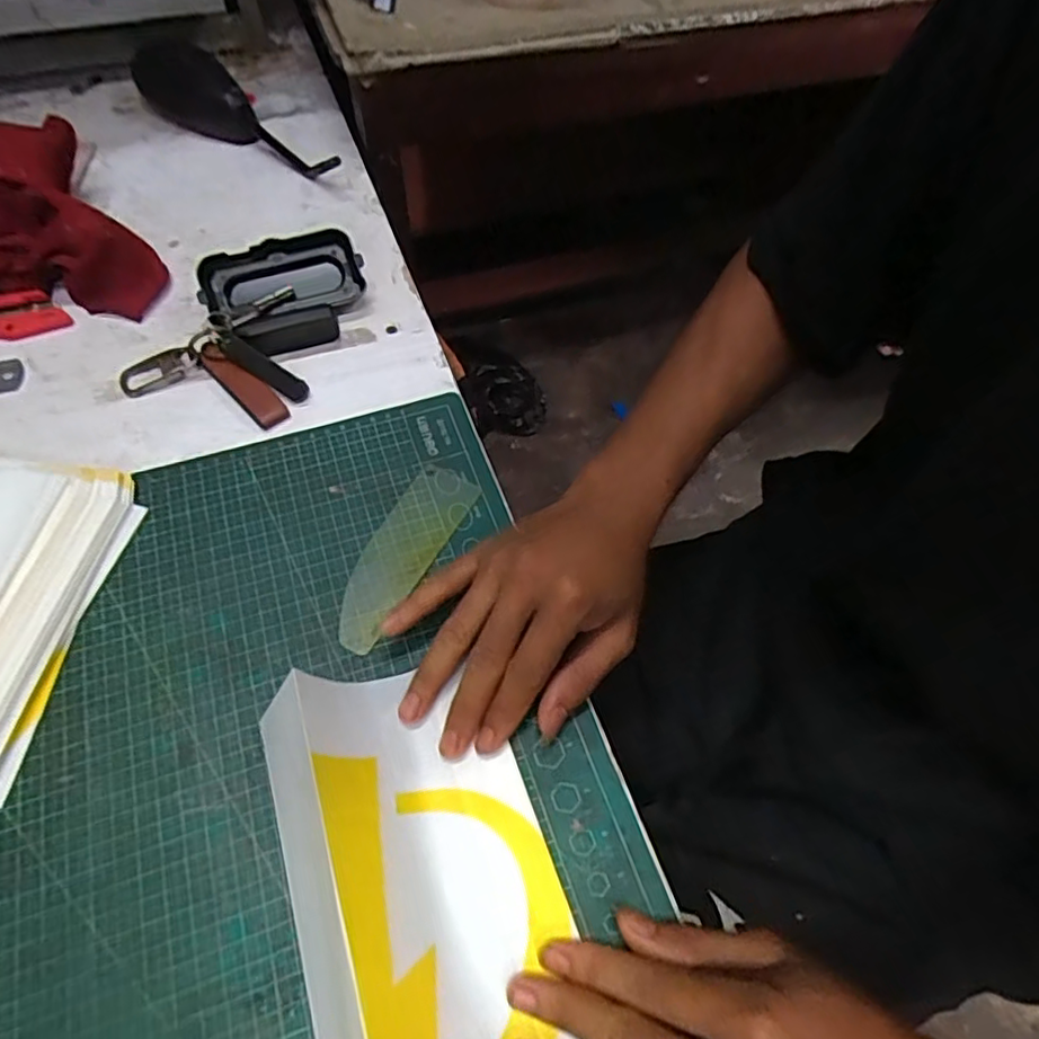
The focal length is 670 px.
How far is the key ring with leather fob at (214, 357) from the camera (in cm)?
45.0
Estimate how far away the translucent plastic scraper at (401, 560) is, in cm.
39.2
